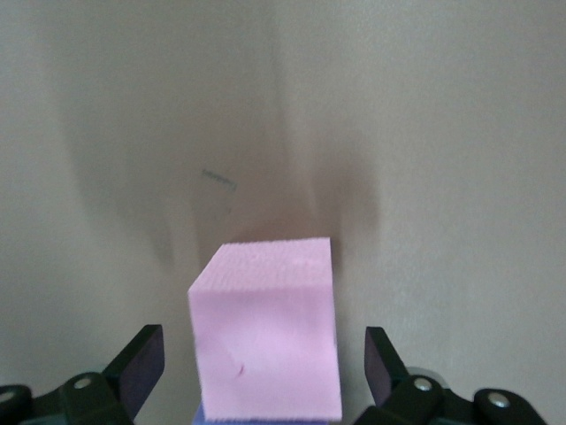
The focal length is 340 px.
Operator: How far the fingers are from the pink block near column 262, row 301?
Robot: Roughly 2.0 inches.
